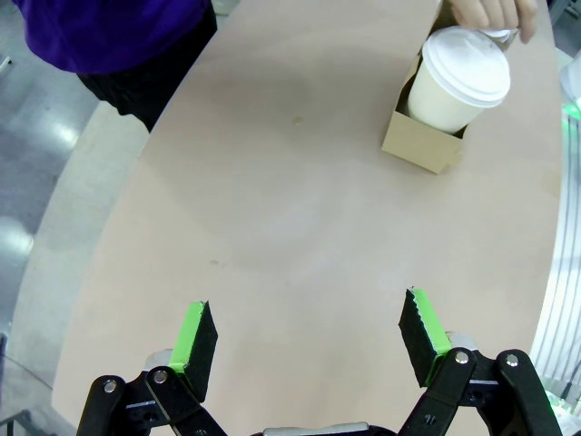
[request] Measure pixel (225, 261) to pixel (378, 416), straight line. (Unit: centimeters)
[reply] 26.6 cm
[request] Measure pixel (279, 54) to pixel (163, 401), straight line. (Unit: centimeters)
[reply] 49.8 cm
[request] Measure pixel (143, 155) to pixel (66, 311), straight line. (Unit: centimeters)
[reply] 143.8 cm
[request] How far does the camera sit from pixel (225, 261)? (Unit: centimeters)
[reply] I'd estimate 39.7 cm.
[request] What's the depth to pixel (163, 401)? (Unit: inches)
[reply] Approximately 3.2 in.
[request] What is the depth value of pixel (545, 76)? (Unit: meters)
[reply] 0.426 m from the camera.
